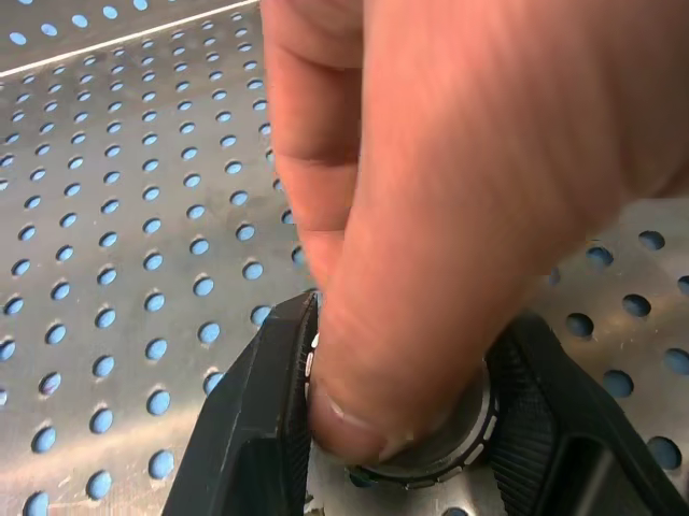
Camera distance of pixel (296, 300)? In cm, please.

9.2 cm

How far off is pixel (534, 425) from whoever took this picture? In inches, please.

2.5 in

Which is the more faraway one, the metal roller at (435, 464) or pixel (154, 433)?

pixel (154, 433)

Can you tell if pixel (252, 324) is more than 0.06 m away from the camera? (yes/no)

yes

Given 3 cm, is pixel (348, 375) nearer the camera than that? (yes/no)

no

